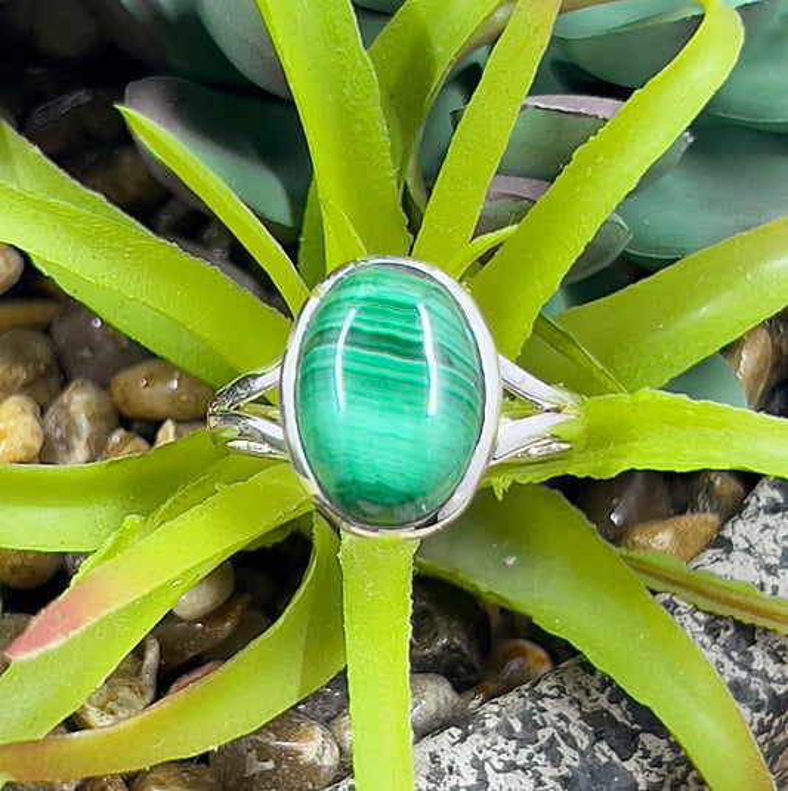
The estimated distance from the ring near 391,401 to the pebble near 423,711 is 31 millimeters.
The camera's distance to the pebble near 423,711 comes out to 116 millimeters.
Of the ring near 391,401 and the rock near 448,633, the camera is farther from the rock.
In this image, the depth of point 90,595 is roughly 95 millimeters.
